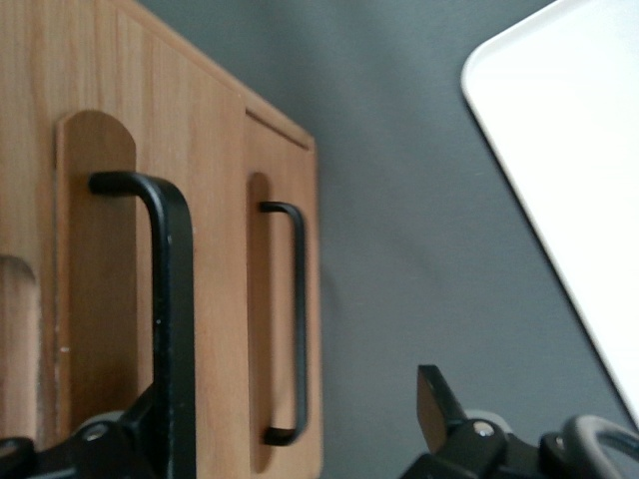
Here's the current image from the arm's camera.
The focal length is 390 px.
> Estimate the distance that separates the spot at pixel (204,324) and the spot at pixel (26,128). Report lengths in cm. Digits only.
10.3
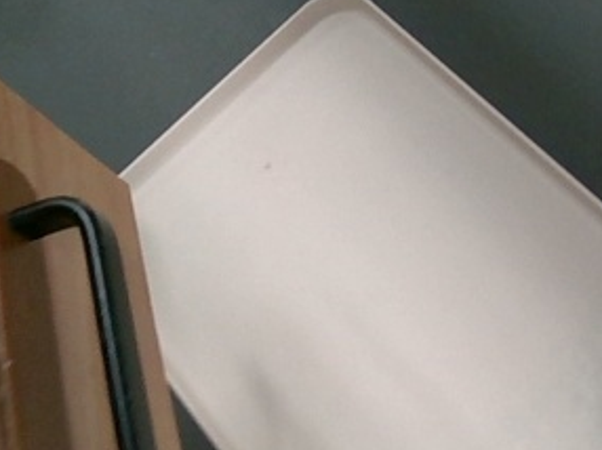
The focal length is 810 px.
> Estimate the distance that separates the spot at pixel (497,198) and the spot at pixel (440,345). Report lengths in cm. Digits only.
9.8
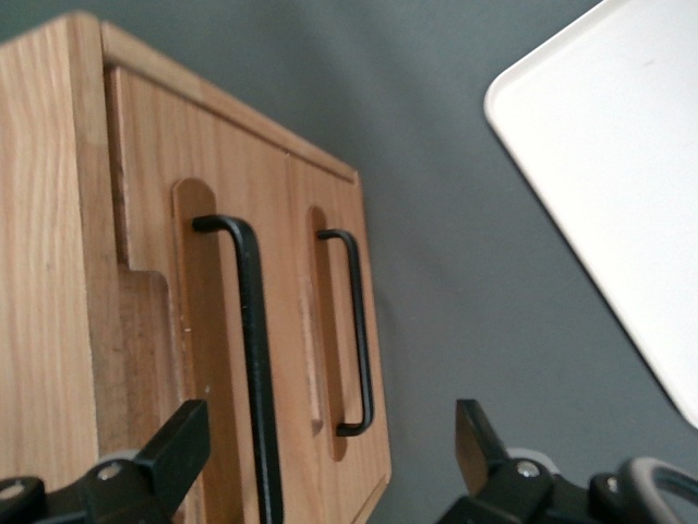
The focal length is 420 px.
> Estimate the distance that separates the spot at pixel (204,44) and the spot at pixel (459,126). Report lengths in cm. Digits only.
34.1
